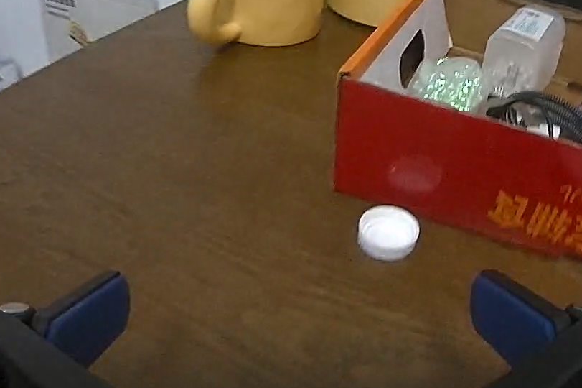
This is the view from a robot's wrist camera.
[request] Quick one: is the white cap at pixel (390, 232) under 5 cm wide? Reply YES or NO.
[reply] YES.
[request] Distance from the white cap at pixel (390, 232) to the red box at pixel (477, 173) in centimeters? Leave out the unit.
[reply] 5.1
